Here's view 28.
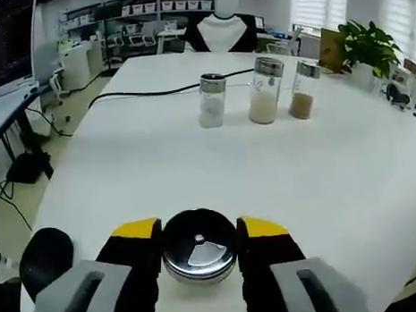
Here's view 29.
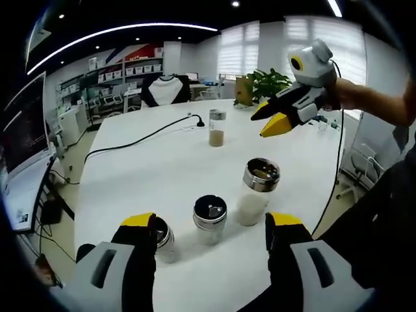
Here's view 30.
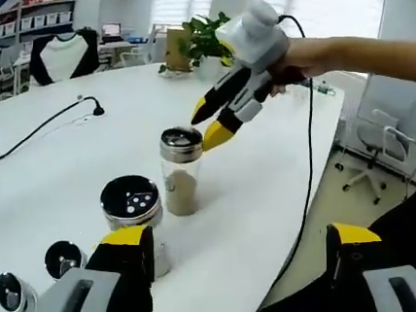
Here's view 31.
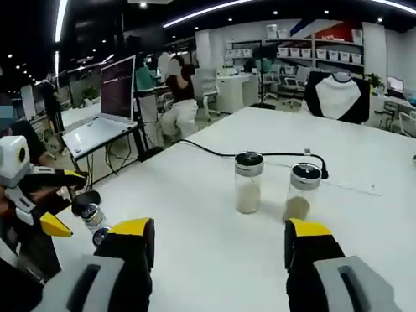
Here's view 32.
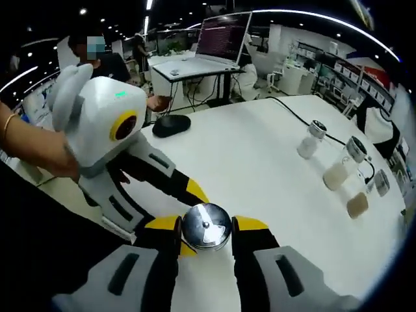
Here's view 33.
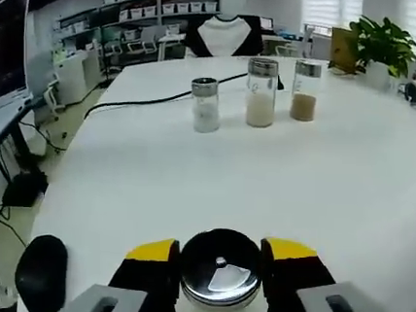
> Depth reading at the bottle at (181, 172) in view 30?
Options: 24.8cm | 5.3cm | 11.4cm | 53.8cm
24.8cm
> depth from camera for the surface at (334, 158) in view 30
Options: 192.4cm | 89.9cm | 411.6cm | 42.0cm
192.4cm
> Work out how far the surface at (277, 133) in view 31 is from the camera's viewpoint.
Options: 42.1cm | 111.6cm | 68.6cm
68.6cm
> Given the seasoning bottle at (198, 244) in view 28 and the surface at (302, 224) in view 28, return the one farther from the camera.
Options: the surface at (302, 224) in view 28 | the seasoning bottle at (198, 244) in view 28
the surface at (302, 224) in view 28
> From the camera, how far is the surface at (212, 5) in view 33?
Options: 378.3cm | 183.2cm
378.3cm
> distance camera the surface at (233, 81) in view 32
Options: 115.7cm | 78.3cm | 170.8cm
170.8cm
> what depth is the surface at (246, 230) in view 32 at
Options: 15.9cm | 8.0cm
8.0cm
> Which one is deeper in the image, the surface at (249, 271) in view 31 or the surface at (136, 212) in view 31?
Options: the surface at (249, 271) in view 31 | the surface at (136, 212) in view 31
the surface at (136, 212) in view 31
